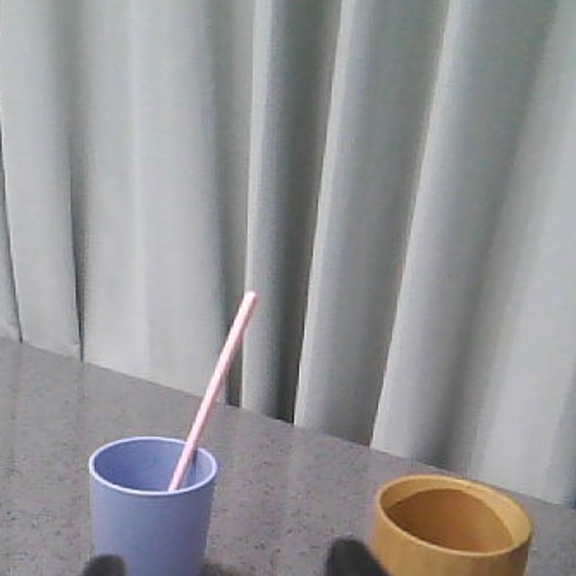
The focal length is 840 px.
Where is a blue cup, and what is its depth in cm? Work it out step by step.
Pixel: (153, 526)
Opposite edges: (93, 533), (207, 533)
Size in the image = 207 - 93 = 114 px
Real size: about 6.9 cm
Distance = focal length * real size / size in the image = 840 * 6.9 / 114 = 50.8 cm
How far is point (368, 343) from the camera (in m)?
0.832
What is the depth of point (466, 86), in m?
0.684
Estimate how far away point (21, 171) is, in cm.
92.7
